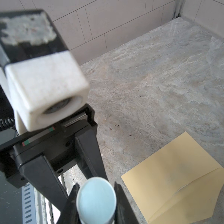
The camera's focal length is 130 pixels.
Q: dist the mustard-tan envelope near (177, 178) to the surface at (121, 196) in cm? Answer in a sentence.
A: They're about 31.0 centimetres apart.
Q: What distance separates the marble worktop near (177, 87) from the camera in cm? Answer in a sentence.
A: It's 46.4 centimetres away.
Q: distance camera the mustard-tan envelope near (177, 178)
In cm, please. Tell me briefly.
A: About 32.4 centimetres.
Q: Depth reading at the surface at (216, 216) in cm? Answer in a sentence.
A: It's roughly 28.4 centimetres from the lens.
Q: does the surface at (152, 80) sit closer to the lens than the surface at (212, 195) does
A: no
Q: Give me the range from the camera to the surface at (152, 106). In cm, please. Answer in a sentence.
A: It's roughly 43.7 centimetres from the lens.
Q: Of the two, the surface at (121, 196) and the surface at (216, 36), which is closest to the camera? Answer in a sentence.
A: The surface at (121, 196) is nearer.
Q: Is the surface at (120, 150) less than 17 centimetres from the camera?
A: no
